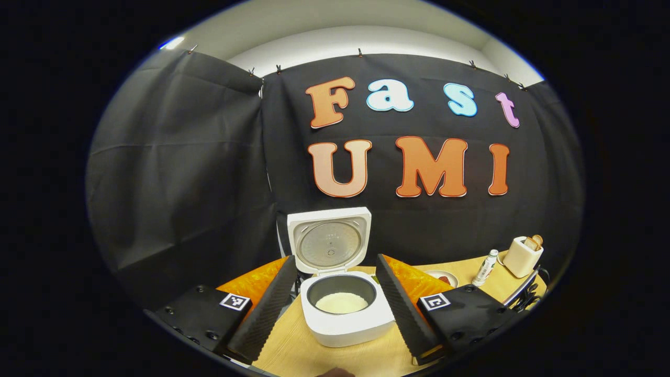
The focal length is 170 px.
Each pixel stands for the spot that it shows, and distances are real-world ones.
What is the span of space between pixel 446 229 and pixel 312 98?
3.410ft

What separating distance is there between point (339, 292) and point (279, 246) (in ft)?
2.09

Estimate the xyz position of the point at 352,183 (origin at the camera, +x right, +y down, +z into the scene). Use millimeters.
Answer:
(80, -39, 792)

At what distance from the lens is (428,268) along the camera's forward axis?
619mm

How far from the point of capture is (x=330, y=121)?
0.79 metres

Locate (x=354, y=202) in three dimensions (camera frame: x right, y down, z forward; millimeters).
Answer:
(91, 69, 803)

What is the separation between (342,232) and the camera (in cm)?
46.4

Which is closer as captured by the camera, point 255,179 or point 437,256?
point 437,256

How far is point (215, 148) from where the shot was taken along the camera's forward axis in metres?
0.58

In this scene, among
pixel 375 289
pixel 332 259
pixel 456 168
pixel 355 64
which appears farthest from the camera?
pixel 355 64

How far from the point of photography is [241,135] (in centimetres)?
74.4

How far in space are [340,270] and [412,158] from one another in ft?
1.89

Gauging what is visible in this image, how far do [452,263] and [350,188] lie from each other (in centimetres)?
68.3

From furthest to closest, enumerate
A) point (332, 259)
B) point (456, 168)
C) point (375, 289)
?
point (456, 168) > point (332, 259) > point (375, 289)

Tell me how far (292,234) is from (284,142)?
693 millimetres

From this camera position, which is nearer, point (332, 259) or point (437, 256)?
point (332, 259)

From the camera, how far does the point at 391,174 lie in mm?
700

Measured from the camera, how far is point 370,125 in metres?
0.71

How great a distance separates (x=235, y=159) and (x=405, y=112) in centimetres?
84.2

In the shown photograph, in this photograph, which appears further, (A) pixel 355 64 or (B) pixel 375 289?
(A) pixel 355 64

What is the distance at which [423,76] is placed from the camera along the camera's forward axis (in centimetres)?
54.1

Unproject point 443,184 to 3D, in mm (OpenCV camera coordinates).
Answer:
(471, -28, 622)

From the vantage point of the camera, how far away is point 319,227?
1.448 ft
